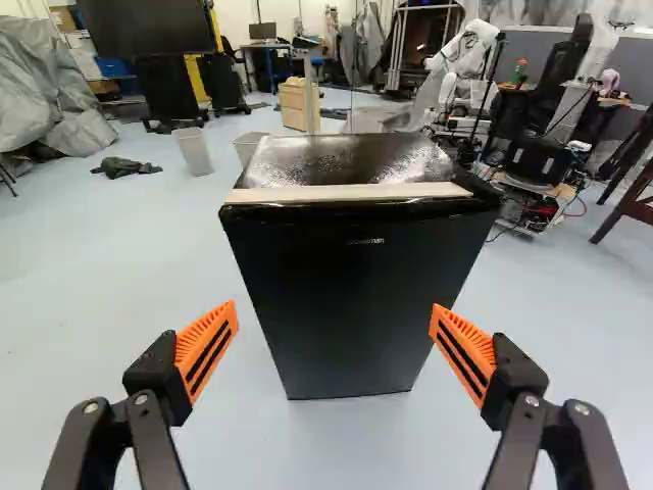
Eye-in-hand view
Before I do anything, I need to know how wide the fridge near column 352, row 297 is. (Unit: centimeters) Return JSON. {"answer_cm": 47.1}
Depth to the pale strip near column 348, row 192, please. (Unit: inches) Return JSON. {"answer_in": 17.4}
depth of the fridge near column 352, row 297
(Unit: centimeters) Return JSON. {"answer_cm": 54.3}
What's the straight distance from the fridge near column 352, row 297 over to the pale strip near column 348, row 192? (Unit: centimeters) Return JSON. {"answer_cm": 23.2}
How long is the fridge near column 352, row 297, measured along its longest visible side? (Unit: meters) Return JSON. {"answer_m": 0.889}
